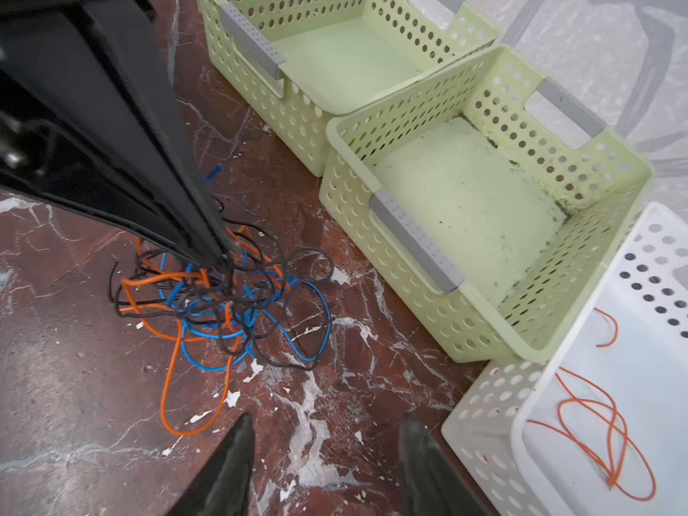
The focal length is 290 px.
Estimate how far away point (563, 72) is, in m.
0.40
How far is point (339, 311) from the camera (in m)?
0.25
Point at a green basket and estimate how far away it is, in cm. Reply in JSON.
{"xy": [489, 219], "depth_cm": 32.8}
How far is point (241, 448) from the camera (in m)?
0.08
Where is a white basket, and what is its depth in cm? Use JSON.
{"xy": [521, 454], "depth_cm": 14.7}
